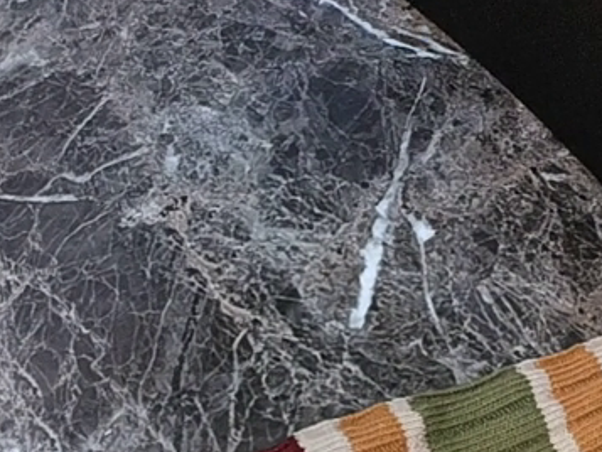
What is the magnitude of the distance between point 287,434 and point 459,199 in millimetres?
98

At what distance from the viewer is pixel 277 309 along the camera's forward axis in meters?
0.178

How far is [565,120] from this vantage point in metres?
0.196

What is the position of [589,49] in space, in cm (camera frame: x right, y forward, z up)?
(9.3, 16.8, 6.0)

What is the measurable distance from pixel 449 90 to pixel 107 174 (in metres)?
0.141

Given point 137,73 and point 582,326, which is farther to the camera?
point 137,73

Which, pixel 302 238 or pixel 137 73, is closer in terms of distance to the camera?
pixel 302 238

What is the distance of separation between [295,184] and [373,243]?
1.48 inches

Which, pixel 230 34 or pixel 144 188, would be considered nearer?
pixel 144 188

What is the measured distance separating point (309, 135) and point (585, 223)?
10.7 centimetres

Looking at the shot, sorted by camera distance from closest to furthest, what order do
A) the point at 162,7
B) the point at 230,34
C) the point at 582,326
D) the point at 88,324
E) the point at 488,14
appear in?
the point at 582,326 → the point at 88,324 → the point at 488,14 → the point at 230,34 → the point at 162,7

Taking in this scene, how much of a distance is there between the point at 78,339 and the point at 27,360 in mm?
20

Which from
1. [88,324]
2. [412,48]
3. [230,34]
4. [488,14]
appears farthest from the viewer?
[230,34]

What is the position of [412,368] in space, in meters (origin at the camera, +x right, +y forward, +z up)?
(0.032, 0.161, -0.041)

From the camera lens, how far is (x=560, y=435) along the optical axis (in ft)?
0.444

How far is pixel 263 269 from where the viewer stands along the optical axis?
18.7 centimetres

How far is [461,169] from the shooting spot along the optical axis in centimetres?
20.2

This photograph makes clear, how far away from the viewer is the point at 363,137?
0.709 ft

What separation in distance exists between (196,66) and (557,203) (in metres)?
0.164

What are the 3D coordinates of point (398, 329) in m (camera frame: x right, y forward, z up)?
(0.029, 0.169, -0.031)

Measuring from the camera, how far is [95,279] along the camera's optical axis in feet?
0.632

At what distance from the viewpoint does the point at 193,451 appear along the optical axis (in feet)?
0.505

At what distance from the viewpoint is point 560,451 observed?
0.436 feet
